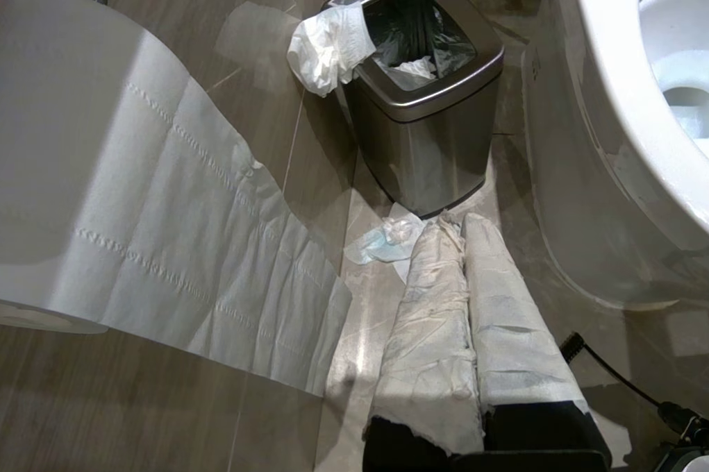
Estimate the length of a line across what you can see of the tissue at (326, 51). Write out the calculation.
True size ~ 10.0 cm
Edges: (292, 69), (367, 31)
Apparent size = sqrt((367 - 292)**2 + (69 - 31)**2) = 84 px
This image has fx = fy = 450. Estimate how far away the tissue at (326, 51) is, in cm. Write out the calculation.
Depth = focal length * true size / apparent size = 450 * 10.0 / 84 = 53.6 cm
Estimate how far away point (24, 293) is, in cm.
12.2
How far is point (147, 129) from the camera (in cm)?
15.8
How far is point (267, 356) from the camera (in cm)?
27.2
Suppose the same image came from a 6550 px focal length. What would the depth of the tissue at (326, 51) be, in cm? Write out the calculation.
Depth = focal length * true size / apparent size = 6550 * 10.0 / 84 = 779.8 cm
